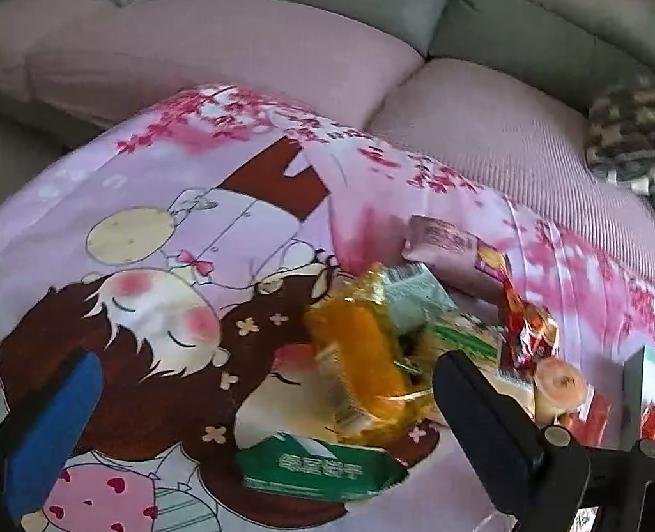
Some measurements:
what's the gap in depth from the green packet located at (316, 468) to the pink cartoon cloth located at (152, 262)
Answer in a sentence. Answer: The pink cartoon cloth located at (152, 262) is farther from the camera than the green packet located at (316, 468) by 85 mm.
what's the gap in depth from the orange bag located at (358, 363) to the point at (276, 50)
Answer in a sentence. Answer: The point at (276, 50) is farther from the camera than the orange bag located at (358, 363) by 394 mm.
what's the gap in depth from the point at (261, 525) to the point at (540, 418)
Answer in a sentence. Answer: The point at (540, 418) is farther from the camera than the point at (261, 525) by 50 mm.
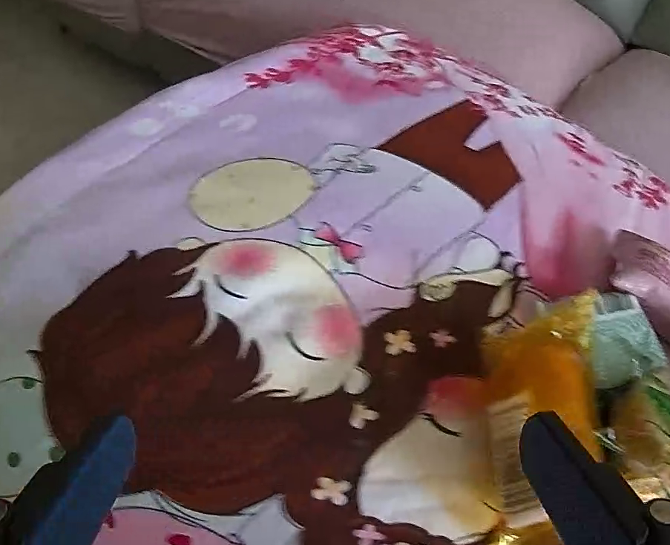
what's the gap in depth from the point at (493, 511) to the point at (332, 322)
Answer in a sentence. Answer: The point at (332, 322) is farther from the camera than the point at (493, 511) by 42 mm.
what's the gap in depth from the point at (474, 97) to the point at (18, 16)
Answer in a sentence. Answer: The point at (18, 16) is farther from the camera than the point at (474, 97) by 1236 mm.
